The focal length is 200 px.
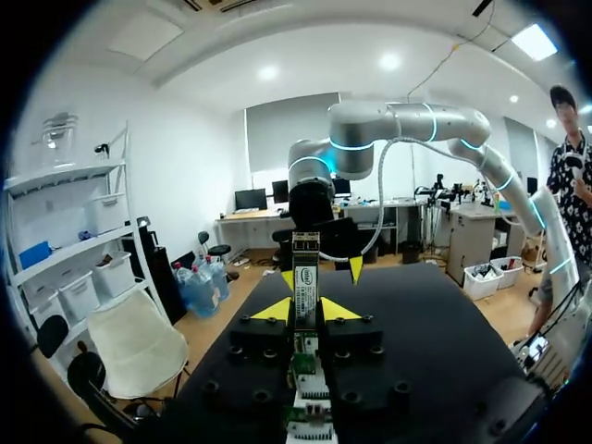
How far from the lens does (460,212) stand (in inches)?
59.39

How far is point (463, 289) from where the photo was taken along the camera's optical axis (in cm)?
139.7

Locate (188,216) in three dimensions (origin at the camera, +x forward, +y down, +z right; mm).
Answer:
(2228, -121, -1533)

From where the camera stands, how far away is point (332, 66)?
1.75 metres

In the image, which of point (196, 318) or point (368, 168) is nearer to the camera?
point (368, 168)

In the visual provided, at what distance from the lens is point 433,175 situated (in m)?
2.47

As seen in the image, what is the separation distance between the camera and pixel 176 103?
1.76m

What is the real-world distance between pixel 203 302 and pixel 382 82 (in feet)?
11.62

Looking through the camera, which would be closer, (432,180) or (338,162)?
(338,162)

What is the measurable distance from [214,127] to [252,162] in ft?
3.08

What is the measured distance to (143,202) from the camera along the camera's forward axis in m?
1.53

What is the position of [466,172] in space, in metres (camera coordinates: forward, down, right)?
(2.265, -0.874, 2.632)

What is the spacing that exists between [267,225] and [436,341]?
318.3cm

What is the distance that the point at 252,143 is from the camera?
311.3cm

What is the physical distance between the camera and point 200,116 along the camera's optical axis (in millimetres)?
2292

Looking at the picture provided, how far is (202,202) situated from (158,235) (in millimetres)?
903

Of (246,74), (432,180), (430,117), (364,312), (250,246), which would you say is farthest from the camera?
(250,246)
